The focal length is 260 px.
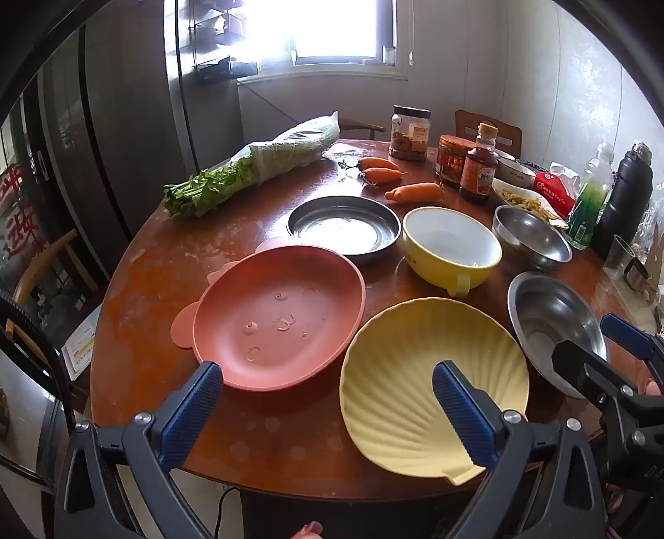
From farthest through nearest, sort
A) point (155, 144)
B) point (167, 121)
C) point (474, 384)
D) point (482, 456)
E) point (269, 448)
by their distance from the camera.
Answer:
point (155, 144), point (167, 121), point (474, 384), point (269, 448), point (482, 456)

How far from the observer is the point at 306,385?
0.593 feet

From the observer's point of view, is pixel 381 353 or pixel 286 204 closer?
pixel 381 353

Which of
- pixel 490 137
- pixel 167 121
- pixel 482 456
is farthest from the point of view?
pixel 167 121

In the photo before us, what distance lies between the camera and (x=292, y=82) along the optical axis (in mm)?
1014

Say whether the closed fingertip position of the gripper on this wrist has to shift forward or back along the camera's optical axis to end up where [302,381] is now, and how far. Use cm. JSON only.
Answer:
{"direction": "forward", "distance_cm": 2.3}

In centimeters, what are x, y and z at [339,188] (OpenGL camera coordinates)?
(1.7, 17.5, -41.5)

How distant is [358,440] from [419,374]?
0.08 m

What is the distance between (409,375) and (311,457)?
9.4 centimetres

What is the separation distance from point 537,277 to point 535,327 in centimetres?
5.4

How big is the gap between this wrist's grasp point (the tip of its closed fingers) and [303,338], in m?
0.08

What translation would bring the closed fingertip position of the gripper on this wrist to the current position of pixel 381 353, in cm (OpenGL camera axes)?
(3.9, -1.3, -5.5)

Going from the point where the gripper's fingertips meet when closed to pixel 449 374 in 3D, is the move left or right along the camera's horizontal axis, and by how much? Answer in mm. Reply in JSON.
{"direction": "right", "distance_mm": 50}

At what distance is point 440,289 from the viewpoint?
0.816 feet

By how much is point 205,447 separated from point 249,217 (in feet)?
1.00

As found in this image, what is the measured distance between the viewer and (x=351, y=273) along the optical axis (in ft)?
0.74

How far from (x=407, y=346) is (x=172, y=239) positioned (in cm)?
34.2

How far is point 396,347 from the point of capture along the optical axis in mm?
191

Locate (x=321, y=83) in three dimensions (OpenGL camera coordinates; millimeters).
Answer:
(-40, 1093, -1022)

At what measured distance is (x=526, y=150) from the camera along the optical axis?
2.935 ft

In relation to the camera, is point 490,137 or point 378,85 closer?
point 490,137

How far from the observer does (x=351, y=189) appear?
0.41 m

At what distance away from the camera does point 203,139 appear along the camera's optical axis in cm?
81.7

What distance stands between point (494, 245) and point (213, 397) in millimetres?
286

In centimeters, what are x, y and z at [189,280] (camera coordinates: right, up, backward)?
(-16.0, 1.0, -26.0)

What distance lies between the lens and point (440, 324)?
20.1 centimetres

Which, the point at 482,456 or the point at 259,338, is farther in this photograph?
the point at 259,338
